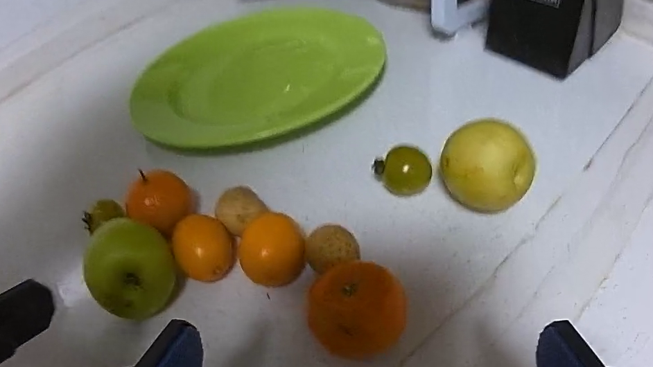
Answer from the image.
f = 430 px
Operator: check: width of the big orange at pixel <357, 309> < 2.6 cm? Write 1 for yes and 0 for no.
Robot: 0
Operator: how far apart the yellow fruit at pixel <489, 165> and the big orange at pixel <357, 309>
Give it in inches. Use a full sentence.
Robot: The yellow fruit at pixel <489, 165> and the big orange at pixel <357, 309> sit about 3.9 in from each other.
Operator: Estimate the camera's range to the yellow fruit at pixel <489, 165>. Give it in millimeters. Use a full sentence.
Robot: The estimated depth of the yellow fruit at pixel <489, 165> from the camera is 207 mm.
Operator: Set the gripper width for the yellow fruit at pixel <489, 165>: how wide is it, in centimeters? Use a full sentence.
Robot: Edge to edge, the yellow fruit at pixel <489, 165> spans 5.1 cm.
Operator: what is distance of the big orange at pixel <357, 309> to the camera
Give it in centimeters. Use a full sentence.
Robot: The distance between the lens and the big orange at pixel <357, 309> is 16.4 cm.
